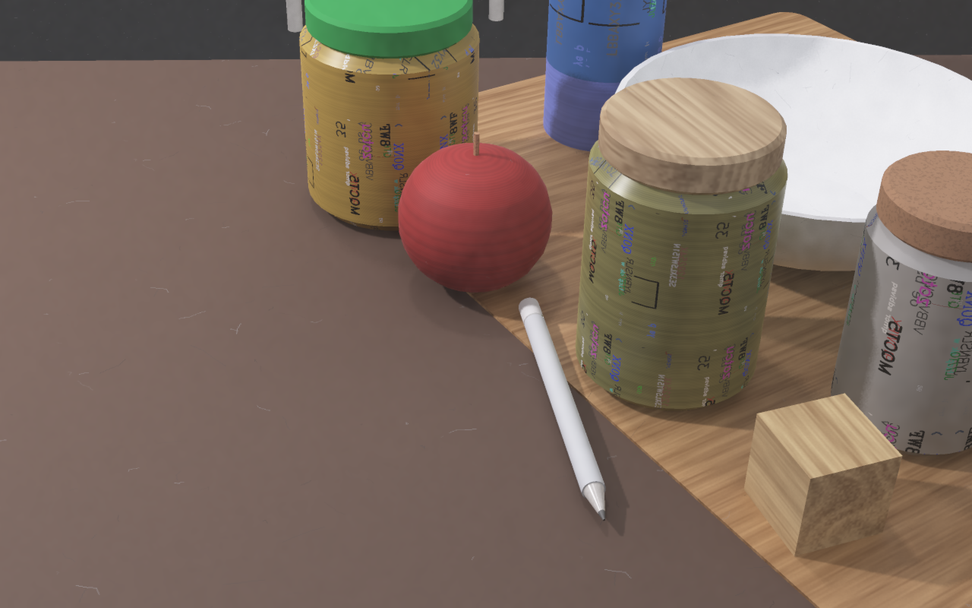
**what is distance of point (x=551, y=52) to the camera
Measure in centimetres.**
It's roughly 70.6 cm from the lens.

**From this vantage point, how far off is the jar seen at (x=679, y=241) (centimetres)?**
It's roughly 49.0 cm from the lens.

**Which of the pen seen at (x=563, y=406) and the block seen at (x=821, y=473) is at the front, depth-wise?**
The block is in front.

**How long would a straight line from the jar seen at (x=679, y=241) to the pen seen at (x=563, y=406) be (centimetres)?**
The distance is about 8.3 cm.

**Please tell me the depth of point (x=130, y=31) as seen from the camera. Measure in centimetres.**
It's about 251.4 cm away.

